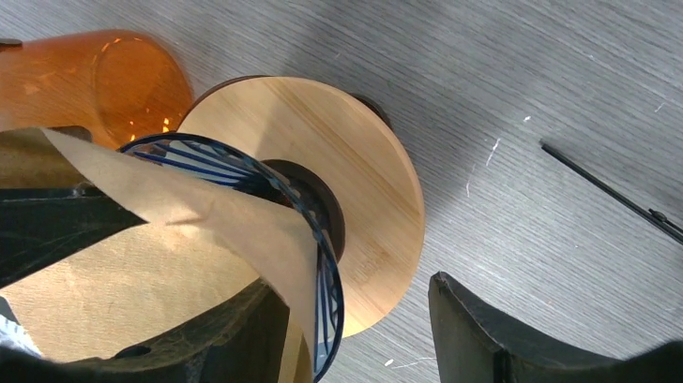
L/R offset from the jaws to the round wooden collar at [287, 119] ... left: 2.8cm
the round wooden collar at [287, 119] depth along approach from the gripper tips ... 5.3cm
